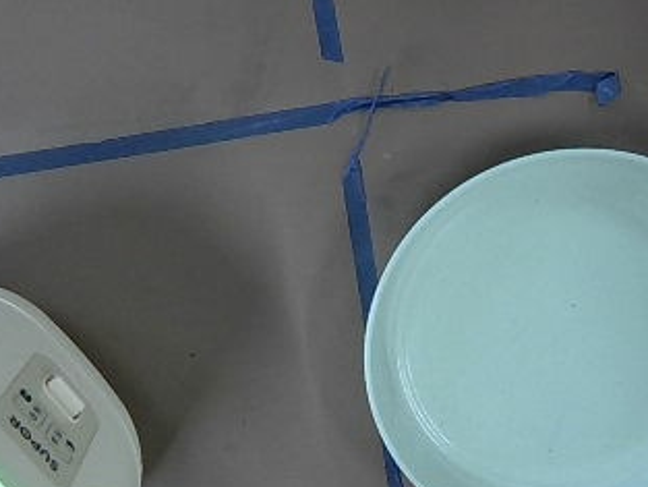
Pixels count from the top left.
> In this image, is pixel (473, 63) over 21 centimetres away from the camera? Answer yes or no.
Yes.
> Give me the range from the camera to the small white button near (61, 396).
0.408 metres.
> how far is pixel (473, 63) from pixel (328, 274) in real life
0.125 metres.
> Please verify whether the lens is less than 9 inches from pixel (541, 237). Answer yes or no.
No.
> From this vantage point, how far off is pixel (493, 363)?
0.480 metres.
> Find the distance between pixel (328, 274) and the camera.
0.477 metres.
